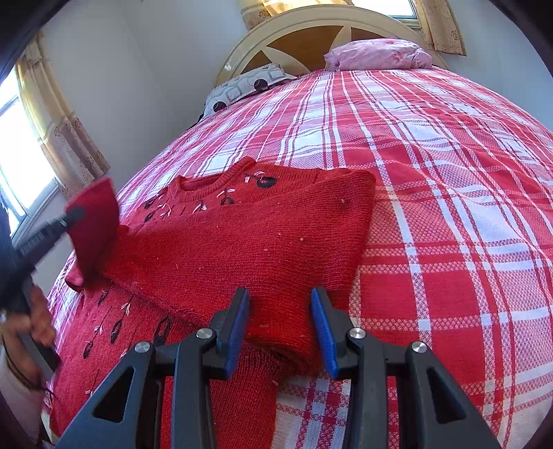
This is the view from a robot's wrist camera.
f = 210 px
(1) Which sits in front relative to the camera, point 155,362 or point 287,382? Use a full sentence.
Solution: Point 155,362 and point 287,382 differ in depth, and the closer of them is point 155,362.
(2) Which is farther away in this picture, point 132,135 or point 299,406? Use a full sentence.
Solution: Of point 132,135 and point 299,406, the one with the larger depth is point 132,135.
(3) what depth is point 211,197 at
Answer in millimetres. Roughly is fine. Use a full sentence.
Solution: The camera sees point 211,197 at a depth of 264 mm.
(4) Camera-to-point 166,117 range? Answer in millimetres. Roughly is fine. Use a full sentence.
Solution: From the lens, point 166,117 is about 1609 mm away.
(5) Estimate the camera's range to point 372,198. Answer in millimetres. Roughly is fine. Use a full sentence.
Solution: The estimated depth of point 372,198 from the camera is 152 mm.
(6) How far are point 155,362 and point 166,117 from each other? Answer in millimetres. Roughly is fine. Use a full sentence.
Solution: The distance of point 155,362 from point 166,117 is about 2229 mm.
